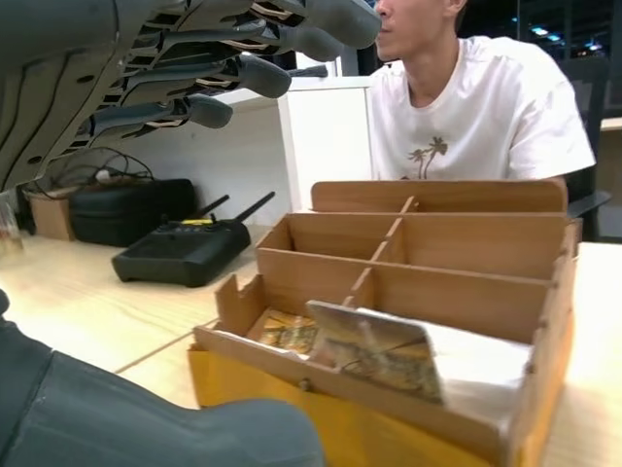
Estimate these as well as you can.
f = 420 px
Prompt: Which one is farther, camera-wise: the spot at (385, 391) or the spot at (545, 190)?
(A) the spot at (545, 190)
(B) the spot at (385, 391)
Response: (A)

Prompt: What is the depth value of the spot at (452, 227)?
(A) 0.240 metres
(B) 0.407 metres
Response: (A)

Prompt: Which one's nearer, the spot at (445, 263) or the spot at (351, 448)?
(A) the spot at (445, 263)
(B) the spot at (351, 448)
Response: (B)

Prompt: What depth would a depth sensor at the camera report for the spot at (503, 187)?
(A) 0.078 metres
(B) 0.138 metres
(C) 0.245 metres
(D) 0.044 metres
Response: (C)

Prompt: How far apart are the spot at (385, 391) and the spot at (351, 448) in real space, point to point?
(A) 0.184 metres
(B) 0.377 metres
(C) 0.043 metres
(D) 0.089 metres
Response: (C)

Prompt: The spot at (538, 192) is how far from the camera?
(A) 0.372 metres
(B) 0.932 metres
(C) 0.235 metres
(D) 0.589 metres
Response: (C)

